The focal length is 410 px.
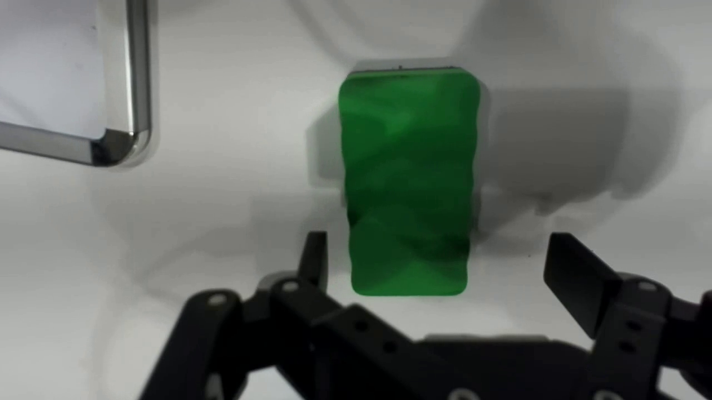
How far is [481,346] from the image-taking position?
3.70 inches

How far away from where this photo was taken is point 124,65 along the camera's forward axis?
0.170m

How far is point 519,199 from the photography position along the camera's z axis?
18.9 cm

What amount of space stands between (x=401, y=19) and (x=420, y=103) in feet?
0.113

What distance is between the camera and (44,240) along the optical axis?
213 millimetres

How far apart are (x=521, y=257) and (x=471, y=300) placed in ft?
0.114

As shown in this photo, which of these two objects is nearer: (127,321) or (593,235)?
(593,235)

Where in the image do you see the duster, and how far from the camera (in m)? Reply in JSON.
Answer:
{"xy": [411, 184], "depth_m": 0.173}

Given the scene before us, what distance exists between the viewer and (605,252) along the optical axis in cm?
19.8

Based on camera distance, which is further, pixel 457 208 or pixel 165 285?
pixel 165 285

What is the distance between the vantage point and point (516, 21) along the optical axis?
15.9 centimetres

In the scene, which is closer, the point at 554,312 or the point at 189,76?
the point at 189,76

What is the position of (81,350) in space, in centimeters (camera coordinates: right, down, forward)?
(-16.6, 8.9, 24.3)

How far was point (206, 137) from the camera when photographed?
0.608ft

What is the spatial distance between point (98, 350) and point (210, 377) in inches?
8.24

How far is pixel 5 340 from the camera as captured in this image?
24.3cm

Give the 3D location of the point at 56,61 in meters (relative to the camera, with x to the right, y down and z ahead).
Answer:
(-0.128, -0.060, 0.173)

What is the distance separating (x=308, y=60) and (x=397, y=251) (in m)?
0.092
